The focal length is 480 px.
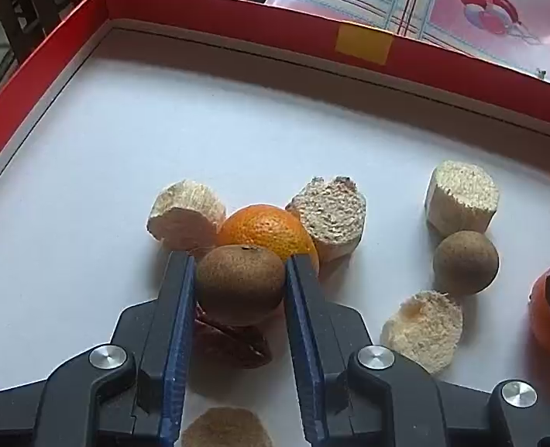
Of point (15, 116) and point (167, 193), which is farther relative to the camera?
point (15, 116)

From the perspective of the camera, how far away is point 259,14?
0.204m

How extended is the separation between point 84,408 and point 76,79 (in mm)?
183

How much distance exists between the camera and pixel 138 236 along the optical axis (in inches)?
6.68

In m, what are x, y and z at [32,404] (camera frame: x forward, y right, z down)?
(0.072, -0.041, 0.033)

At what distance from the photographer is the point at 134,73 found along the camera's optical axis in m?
0.210

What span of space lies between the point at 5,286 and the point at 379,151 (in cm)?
15.7

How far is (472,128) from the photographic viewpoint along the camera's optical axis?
20.4cm

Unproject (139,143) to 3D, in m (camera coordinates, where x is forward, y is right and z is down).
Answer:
(0.191, -0.057, -0.033)

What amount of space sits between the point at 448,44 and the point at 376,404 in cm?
22.2

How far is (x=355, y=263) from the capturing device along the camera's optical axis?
0.552ft

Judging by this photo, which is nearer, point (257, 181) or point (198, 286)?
point (198, 286)

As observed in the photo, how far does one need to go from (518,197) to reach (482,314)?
0.058 metres

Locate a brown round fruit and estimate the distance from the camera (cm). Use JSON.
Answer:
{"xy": [238, 284], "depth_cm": 11.3}

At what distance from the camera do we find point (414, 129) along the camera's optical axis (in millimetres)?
201

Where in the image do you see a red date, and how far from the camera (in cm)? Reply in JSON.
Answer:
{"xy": [232, 343], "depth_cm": 13.9}

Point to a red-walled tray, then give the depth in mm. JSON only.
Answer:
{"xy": [398, 57], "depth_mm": 201}

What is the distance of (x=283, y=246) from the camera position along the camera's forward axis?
134mm

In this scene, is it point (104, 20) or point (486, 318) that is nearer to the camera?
point (486, 318)

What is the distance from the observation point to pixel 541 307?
14.5cm
